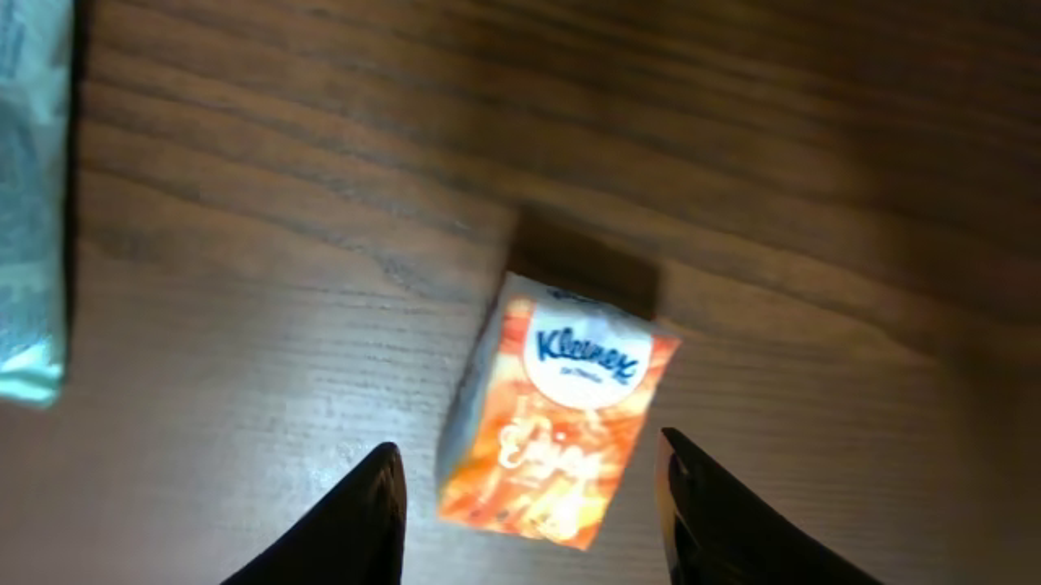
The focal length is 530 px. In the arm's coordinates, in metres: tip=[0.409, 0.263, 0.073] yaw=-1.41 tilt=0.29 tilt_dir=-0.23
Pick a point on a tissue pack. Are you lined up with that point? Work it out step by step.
Tissue pack: at (558, 413)
Where the gripper would land: (495, 388)
Offset right in the image ≈ 0.017 m
Offset up in the image ≈ -0.007 m
Image right, in the arm's axes = (cos(yaw), sin(yaw)) = (cos(-1.41), sin(-1.41)) = (0.160, -0.987)
Image up, in the arm's axes = (-sin(yaw), cos(yaw)) = (0.987, 0.160)
Move = offset right × image right + offset up × image up = 0.017 × (0.160, -0.987) + (-0.007) × (0.987, 0.160) = (-0.004, -0.018) m
Goal = tip + move = (0.409, 0.263) + (-0.004, -0.018) = (0.405, 0.245) m
Distance to move = √((-0.004)² + (-0.018)²) = 0.018 m
Lined up (within 0.02 m)? 0.018 < 0.02, so yes
